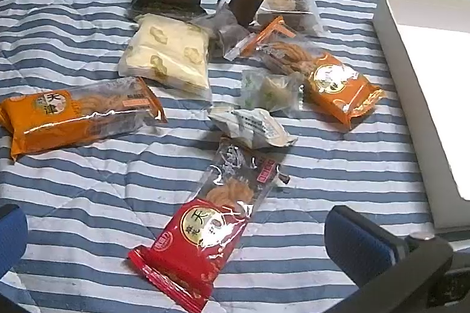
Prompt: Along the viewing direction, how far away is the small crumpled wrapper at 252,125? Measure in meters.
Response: 0.34 meters

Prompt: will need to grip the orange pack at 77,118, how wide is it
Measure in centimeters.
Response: 5 centimeters

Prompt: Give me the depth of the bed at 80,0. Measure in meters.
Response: 0.49 meters

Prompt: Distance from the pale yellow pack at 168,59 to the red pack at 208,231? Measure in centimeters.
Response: 17 centimeters

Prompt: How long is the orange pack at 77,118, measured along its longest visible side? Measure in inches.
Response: 5 inches

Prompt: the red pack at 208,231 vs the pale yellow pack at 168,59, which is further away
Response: The pale yellow pack

